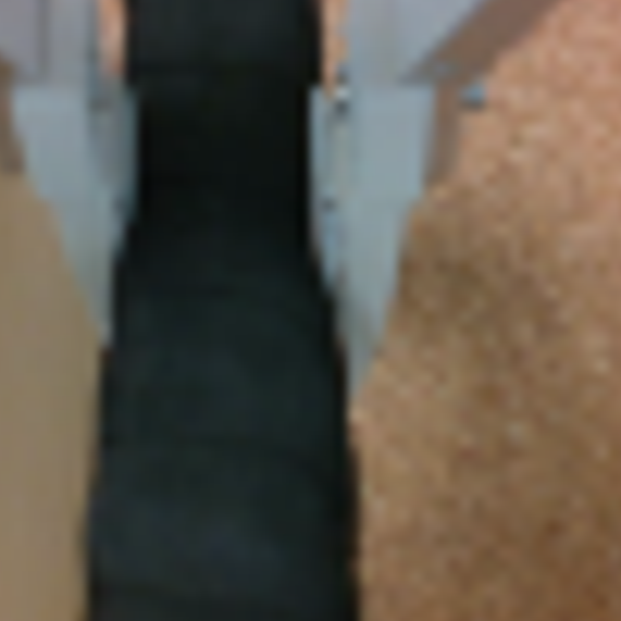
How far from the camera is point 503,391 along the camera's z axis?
304 mm

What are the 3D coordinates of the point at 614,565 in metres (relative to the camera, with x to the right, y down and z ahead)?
(0.064, 0.054, 0.278)

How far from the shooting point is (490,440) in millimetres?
298

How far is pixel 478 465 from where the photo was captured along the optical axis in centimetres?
29.5

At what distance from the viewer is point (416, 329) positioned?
1.039 feet

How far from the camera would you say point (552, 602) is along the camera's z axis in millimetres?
276

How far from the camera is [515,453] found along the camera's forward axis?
29.5cm

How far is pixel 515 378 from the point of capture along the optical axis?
12.02 inches

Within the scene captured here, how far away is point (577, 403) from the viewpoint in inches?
11.79

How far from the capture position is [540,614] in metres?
0.275
